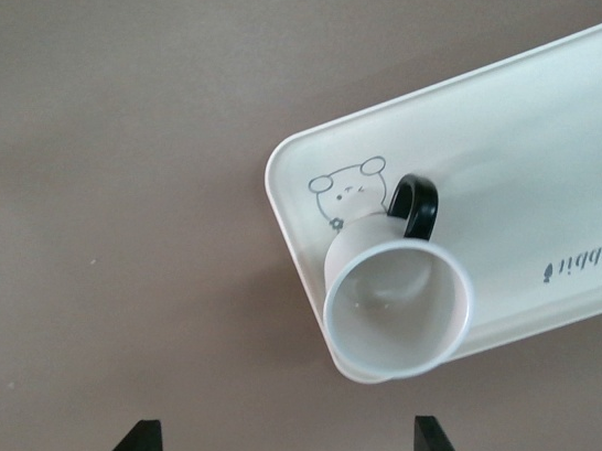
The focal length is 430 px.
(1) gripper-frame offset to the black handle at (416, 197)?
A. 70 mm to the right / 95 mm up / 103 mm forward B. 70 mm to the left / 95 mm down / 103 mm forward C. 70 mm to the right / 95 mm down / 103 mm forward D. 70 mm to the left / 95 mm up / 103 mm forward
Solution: A.
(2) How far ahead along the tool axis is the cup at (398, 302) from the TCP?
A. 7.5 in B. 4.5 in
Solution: A.
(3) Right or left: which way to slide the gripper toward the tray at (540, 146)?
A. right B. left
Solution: A.
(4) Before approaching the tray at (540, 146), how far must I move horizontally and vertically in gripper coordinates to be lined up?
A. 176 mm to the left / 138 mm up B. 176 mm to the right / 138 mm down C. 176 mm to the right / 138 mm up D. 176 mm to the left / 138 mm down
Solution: C.
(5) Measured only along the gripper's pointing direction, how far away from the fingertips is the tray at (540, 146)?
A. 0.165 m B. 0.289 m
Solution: A.
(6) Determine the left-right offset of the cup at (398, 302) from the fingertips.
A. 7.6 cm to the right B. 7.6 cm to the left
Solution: A.
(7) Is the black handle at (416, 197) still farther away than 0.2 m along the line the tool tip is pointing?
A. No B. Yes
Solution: A.
